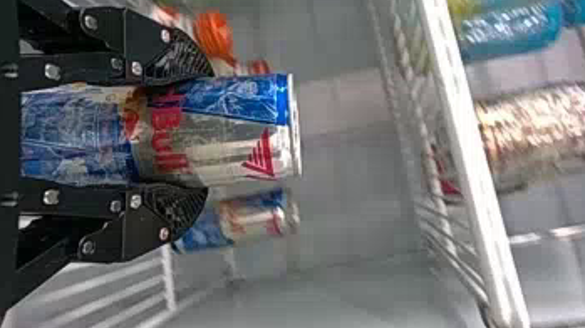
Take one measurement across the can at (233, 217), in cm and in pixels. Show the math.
Actual span ≈ 4.7 cm
Opposite edges: (230, 199), (238, 244)
Span in pixels = √((238 - 230)² + (244 - 199)²) = 46 px
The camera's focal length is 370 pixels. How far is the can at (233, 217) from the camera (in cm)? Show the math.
Distance = focal length · actual span / span in pixels = 370 · 4.7 / 46 = 37.8 cm
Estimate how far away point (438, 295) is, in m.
0.306
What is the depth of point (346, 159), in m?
0.541
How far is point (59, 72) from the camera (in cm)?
10.8
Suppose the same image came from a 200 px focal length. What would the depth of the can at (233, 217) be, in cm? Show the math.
Distance = focal length · actual span / span in pixels = 200 · 4.7 / 46 = 20.4 cm
